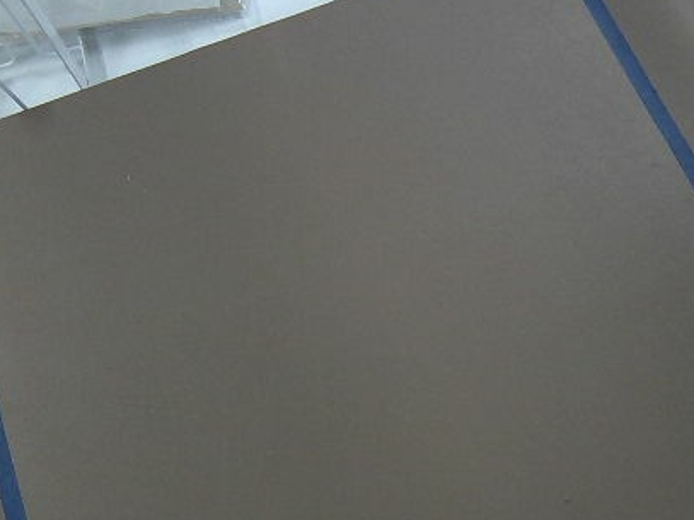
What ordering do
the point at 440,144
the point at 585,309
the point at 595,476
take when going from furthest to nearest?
the point at 440,144 → the point at 585,309 → the point at 595,476

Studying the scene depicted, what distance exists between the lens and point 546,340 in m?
0.41

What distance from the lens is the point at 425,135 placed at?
1.520ft

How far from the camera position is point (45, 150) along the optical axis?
18.74 inches

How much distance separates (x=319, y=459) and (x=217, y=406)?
0.06 meters

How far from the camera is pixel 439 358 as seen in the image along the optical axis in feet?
1.36

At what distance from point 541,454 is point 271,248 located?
182 millimetres

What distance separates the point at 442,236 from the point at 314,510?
0.16 m

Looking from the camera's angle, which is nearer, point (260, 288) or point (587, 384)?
point (587, 384)

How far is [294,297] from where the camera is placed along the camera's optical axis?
1.423 ft

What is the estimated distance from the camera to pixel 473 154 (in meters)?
0.46

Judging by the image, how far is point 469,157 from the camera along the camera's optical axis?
457 millimetres

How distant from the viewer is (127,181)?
0.47m

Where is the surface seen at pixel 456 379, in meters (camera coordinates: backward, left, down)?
(-0.411, -0.057, 0.063)

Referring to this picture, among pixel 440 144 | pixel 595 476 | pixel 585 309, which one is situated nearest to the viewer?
pixel 595 476

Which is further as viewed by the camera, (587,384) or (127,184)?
(127,184)

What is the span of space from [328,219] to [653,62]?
0.21 m

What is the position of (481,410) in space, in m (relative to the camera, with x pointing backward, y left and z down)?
(-0.404, -0.070, 0.078)

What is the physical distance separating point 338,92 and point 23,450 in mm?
265

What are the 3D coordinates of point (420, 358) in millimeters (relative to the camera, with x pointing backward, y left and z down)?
(-416, -39, 52)

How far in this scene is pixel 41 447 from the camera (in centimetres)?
41.3

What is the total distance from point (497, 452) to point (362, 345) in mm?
90

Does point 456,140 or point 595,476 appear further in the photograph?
point 456,140
